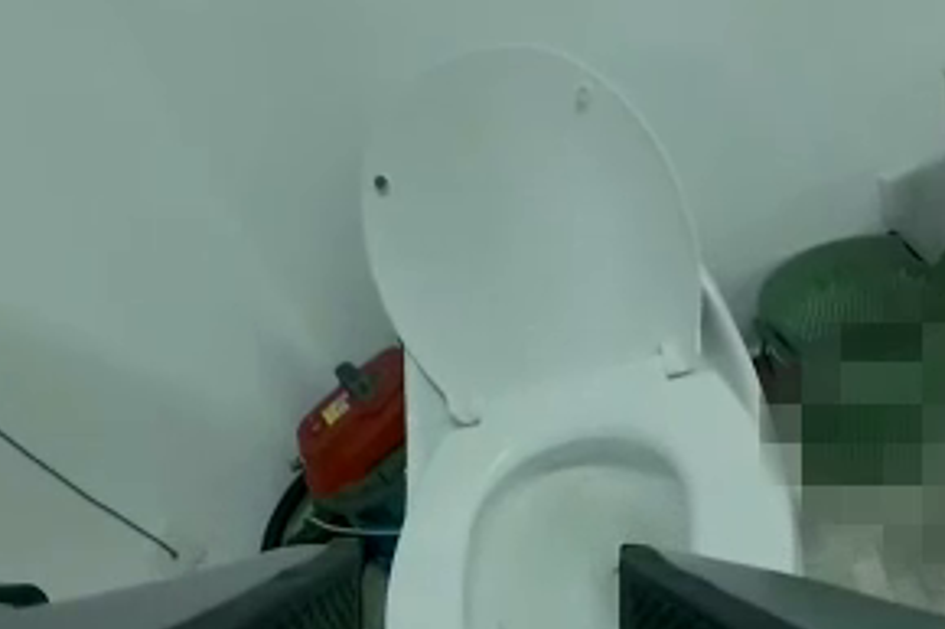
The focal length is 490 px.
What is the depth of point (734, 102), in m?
0.721
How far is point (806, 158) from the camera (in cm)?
73.4
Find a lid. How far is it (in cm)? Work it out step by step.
Position in the image: (523, 213)
Edges: (485, 54), (562, 374)
Size in pixels = √((562 - 485)² + (374 - 54)²) = 329 px
Physical size ≈ 37.6 cm
Depth = focal length · physical size / size in pixels = 490 · 37.6 / 329 = 56.0 cm
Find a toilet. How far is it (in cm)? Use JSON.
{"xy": [581, 392], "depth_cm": 55.8}
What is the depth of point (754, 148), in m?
0.749
